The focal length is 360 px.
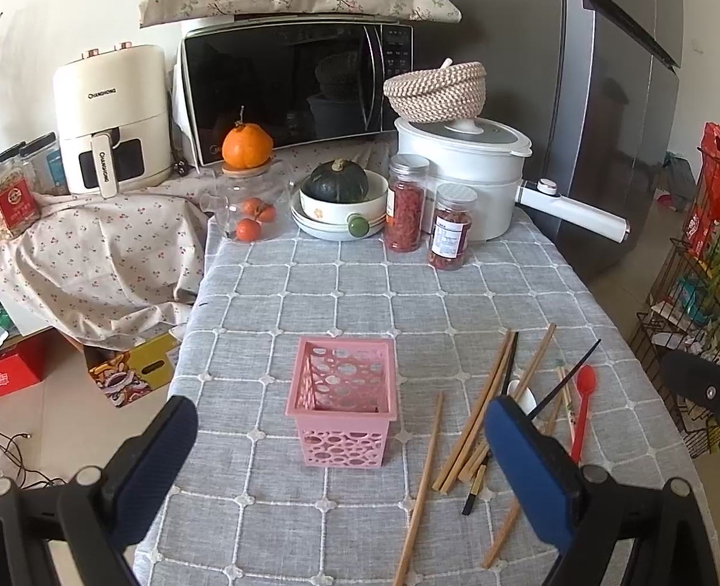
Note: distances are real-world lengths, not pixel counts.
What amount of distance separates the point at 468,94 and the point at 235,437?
545 millimetres

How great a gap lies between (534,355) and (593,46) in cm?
55.8

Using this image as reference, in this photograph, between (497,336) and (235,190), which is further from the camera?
(235,190)

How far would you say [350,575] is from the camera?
0.214 metres

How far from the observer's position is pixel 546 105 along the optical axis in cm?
57.0

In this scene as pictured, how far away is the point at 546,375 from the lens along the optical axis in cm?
37.2

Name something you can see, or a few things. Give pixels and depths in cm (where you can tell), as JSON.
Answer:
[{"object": "grey checked tablecloth", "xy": [298, 545], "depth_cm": 23.3}, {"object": "orange", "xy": [247, 147], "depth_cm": 48.1}, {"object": "microwave", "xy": [292, 87], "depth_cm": 55.6}, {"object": "fridge", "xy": [617, 81]}, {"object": "pink perforated basket", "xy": [342, 400], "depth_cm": 32.8}, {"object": "dark squash", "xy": [341, 197], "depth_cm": 54.5}]

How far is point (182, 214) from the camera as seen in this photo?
57.7 cm

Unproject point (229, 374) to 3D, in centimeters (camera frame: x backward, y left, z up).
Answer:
(-37.2, 14.5, -9.1)

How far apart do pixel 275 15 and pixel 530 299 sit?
0.614 m

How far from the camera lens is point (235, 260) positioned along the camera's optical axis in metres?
0.534

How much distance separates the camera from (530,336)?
0.421 m

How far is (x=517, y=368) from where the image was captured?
38.3 centimetres

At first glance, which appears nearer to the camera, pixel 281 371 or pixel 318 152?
pixel 281 371

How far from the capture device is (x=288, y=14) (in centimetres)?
46.8

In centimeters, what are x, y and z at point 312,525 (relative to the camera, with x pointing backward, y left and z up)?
(-24.8, 3.7, -19.2)

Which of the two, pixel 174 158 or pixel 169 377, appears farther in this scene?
pixel 169 377

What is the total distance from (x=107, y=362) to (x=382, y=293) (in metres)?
0.560
